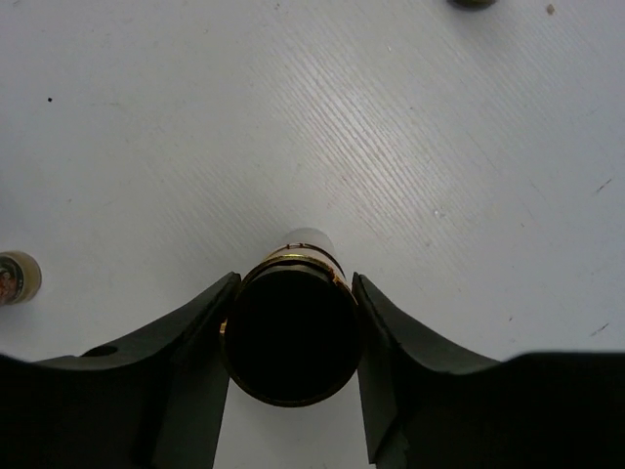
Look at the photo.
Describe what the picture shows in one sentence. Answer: A dark gripper holds a round, black-topped object with a gold rim above a pale, lightly scuffed surface, with other small objects partly in view at the left and top edges.
camera to point 195,368 distance pls Answer: approx. 89 millimetres
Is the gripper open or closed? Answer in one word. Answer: Closed
Along the viewing direction, how far away is point 514,181? Answer: approx. 271 millimetres
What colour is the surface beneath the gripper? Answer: Pale grey or white
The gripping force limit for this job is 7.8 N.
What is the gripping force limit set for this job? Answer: 7.8 N
Find the distance between point 586,129 and the camera. Answer: approx. 266 millimetres
